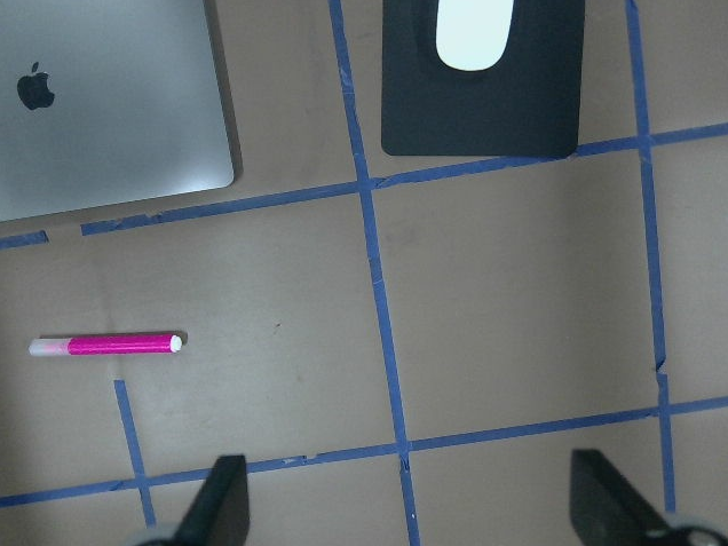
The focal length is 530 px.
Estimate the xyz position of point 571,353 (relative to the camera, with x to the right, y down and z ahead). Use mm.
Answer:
(186, 72, 471)

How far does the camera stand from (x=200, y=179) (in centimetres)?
44.9

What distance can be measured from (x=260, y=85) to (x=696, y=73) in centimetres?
36.4

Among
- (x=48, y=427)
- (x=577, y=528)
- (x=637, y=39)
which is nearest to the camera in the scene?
(x=577, y=528)

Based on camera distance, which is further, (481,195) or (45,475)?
(45,475)

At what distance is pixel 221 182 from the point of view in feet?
1.476

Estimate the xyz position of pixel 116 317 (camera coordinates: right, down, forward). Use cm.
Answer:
(-22.2, 4.0, 47.7)

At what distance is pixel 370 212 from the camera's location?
45.8 centimetres

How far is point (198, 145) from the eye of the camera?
0.446 meters

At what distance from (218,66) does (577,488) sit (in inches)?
16.50

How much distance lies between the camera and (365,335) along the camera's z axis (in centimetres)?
47.4

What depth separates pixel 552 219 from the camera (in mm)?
454

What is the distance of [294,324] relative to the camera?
0.474 meters

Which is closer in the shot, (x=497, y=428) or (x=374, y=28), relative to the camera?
(x=374, y=28)

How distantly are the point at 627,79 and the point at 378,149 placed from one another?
21.5 centimetres

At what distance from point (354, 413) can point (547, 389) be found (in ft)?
0.579

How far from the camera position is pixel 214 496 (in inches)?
4.82

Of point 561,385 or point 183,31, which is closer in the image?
point 183,31

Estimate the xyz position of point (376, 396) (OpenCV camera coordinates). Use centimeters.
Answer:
(1.1, 11.2, 48.2)

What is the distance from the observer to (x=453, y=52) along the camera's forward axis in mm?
429

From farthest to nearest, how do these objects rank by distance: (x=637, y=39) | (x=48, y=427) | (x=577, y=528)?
(x=48, y=427) → (x=637, y=39) → (x=577, y=528)

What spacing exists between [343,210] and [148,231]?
0.173m

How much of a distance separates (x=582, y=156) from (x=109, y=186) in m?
0.402
